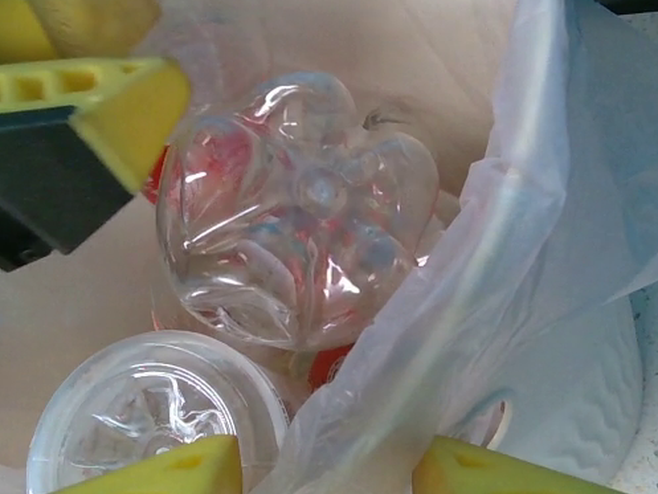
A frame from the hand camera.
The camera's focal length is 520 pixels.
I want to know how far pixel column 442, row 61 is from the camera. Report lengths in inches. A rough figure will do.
10 inches
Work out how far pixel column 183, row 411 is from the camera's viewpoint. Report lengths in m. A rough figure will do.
0.14 metres
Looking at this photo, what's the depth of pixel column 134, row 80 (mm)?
143 millimetres
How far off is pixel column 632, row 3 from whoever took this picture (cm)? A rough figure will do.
43 centimetres
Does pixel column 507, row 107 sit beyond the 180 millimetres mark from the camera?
Nope
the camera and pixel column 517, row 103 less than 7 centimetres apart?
Nope
